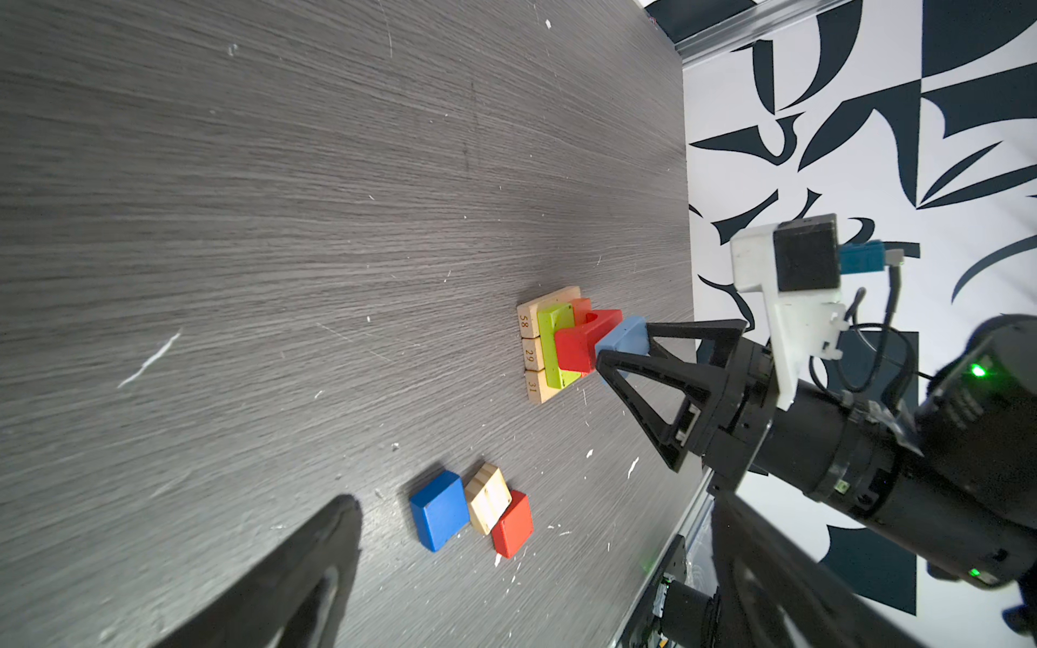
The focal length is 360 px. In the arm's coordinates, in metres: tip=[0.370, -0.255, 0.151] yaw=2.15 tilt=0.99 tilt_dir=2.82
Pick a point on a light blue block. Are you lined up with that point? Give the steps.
Light blue block: pixel (623, 336)
Going straight down, the gripper lands at: (322, 435)
Error right in the image: about 0.162 m
Error up in the image: about 0.045 m
Image right, in the arm's axes = (cos(yaw), sin(yaw)) = (cos(2.15), sin(2.15)) = (-0.547, 0.837)
Image up, in the arm's axes = (-sin(yaw), cos(yaw)) = (-0.837, -0.547)
Move = error right * image right + error up * image up = 0.162 * (-0.547, 0.837) + 0.045 * (-0.837, -0.547) = (-0.126, 0.111) m
New position = tip + move = (0.370, -0.255) + (-0.126, 0.111) = (0.244, -0.144) m
Distance to move = sqrt((-0.126)^2 + 0.111^2) = 0.168 m
Lined up (within 0.02 m)? 0.168 >= 0.02, so no
